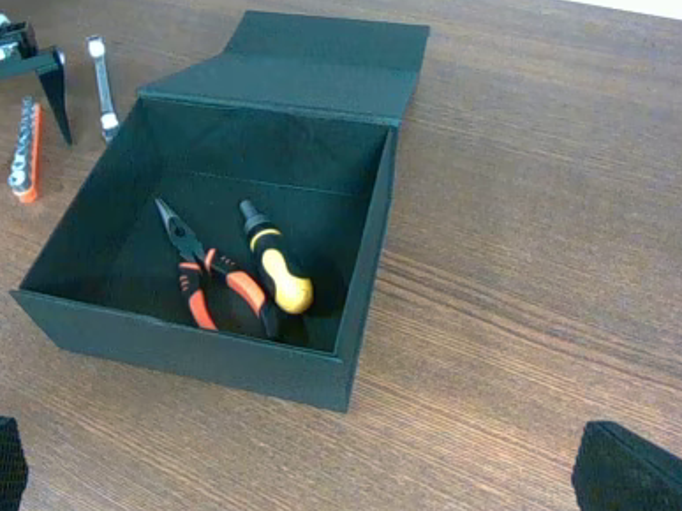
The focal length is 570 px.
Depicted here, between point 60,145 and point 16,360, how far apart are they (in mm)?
216

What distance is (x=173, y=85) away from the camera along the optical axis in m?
0.435

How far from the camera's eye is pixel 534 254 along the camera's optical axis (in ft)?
1.425

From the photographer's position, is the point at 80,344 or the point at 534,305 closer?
the point at 80,344

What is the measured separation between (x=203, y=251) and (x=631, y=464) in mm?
367

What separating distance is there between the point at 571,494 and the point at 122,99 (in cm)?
49.5

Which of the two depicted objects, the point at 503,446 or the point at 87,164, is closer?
the point at 503,446

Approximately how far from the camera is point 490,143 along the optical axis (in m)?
0.501

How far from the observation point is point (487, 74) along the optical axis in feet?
1.821

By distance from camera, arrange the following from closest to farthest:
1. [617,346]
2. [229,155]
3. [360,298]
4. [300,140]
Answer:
[360,298] → [617,346] → [300,140] → [229,155]

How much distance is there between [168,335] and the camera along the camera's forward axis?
320 mm

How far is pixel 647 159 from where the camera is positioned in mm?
489

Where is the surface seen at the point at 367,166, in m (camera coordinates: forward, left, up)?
(0.434, -0.019, 0.068)

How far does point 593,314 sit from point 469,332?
8.6 cm

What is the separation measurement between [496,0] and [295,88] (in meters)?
0.304

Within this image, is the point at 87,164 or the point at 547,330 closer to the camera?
the point at 547,330

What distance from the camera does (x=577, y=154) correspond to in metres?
0.493

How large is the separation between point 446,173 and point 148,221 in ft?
0.813

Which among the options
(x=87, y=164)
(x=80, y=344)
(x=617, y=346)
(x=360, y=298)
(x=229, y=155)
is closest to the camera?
(x=360, y=298)

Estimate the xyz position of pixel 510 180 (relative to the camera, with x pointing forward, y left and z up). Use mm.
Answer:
(477, -137, 61)

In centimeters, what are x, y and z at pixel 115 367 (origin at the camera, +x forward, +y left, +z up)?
(38.2, 15.5, -7.7)

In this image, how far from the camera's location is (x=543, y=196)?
46.6cm

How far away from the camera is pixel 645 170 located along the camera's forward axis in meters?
0.483
